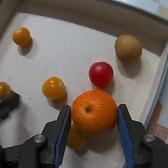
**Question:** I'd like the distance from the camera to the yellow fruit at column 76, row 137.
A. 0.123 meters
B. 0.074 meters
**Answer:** A

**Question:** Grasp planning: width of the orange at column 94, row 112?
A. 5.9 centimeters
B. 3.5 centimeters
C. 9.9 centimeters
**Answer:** B

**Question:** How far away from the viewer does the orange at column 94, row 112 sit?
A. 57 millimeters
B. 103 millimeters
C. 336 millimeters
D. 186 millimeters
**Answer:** B

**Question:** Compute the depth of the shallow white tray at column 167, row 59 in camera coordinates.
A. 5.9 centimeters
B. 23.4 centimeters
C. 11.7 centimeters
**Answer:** C

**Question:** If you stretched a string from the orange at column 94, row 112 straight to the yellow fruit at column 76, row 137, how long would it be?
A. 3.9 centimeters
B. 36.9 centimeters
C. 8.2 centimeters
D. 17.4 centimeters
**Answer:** A

